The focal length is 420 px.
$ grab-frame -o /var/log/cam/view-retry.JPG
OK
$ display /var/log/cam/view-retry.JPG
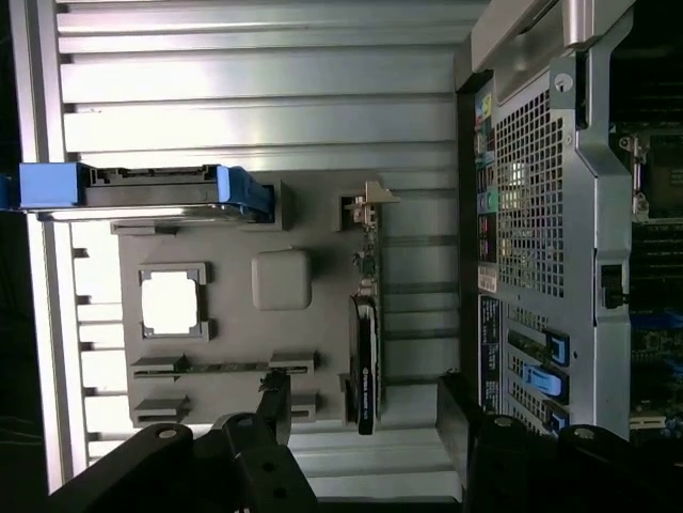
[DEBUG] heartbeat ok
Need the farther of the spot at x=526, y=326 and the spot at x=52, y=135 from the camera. The spot at x=52, y=135.
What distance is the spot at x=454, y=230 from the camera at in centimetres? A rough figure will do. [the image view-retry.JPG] 35 cm.
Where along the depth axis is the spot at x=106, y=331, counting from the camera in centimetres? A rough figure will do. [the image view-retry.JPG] 36 cm.
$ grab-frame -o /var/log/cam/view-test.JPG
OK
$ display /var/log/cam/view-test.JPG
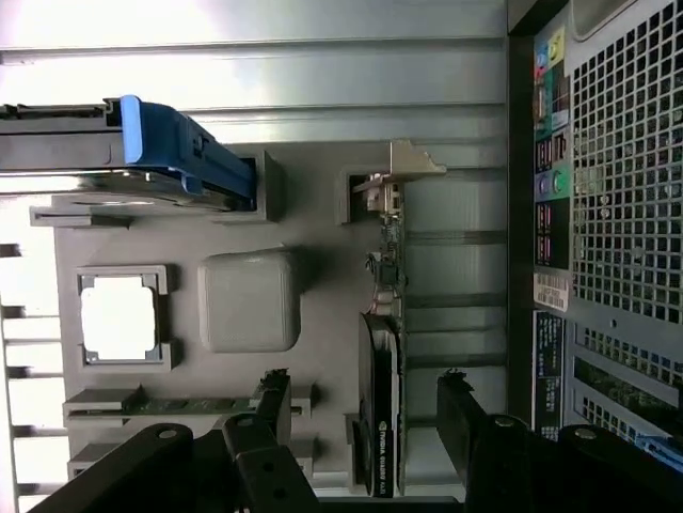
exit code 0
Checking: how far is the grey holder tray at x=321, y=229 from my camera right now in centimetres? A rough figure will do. 26 cm.
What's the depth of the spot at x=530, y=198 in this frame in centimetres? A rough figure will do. 25 cm.
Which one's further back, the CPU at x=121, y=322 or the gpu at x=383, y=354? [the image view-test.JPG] The CPU.
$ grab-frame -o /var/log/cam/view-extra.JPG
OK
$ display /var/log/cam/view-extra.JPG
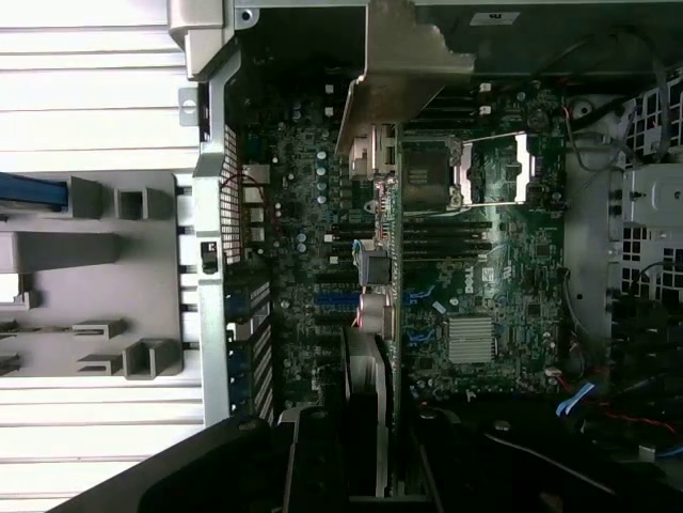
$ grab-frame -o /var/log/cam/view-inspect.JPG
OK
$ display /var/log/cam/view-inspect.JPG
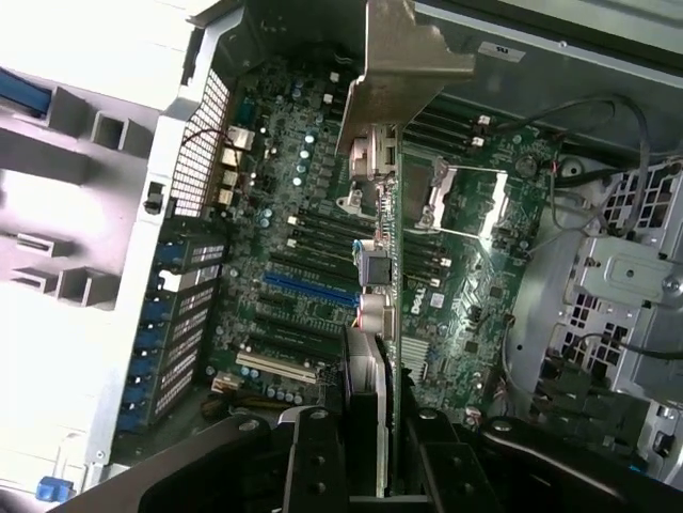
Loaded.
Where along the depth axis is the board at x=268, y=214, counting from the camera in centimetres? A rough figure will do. 40 cm.
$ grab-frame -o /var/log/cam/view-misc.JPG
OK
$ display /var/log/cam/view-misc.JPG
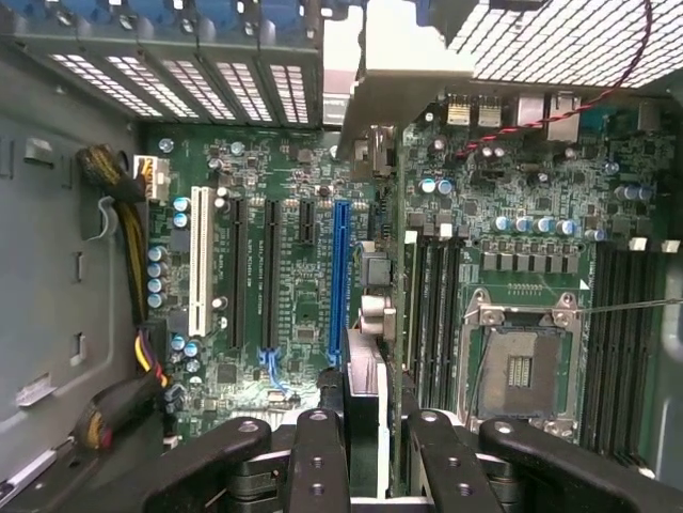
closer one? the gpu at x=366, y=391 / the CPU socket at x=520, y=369 The gpu.
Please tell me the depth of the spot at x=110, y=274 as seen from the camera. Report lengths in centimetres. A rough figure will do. 22 cm.
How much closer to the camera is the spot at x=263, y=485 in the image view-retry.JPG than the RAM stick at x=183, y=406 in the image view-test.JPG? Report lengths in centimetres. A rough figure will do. 18 cm.
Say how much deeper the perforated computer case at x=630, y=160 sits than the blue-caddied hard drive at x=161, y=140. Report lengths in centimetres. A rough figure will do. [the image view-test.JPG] 6 cm.
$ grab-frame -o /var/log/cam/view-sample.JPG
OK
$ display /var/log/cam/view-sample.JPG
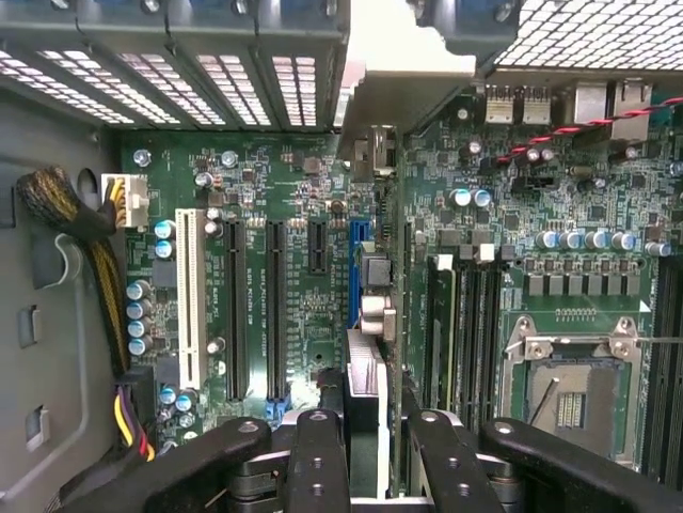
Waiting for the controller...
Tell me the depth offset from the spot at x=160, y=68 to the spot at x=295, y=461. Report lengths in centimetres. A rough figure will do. -3 cm.
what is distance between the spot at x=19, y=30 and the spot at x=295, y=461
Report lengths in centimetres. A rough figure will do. 12 cm.
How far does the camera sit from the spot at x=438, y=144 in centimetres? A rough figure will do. 21 cm.
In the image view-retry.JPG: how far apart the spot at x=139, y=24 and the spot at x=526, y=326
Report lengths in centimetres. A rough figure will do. 38 cm.
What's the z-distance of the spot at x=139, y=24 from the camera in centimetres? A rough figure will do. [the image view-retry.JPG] 34 cm.
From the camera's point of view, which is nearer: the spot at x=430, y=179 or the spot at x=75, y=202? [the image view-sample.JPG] The spot at x=75, y=202.
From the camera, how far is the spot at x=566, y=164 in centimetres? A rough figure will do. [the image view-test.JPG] 21 cm.
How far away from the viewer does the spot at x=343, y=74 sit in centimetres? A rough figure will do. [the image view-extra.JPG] 38 cm.
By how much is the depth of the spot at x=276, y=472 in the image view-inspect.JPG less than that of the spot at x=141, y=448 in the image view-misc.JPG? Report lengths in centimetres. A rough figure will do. 12 cm.
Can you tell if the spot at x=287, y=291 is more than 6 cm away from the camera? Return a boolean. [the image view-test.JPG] True
